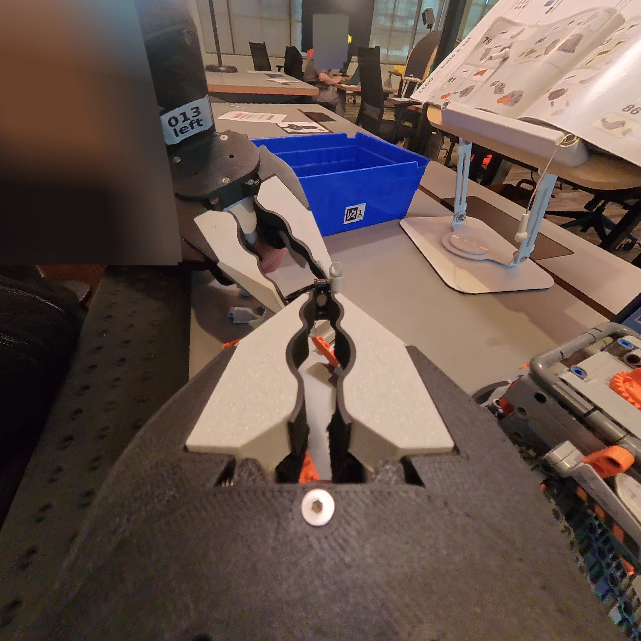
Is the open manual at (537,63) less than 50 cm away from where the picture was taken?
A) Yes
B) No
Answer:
A) Yes
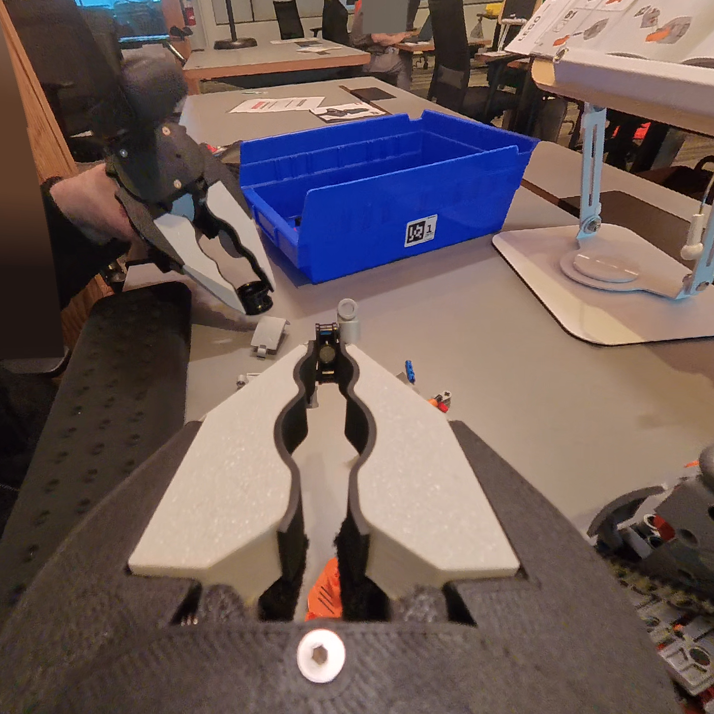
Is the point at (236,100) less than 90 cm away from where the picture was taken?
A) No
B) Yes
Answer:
A) No
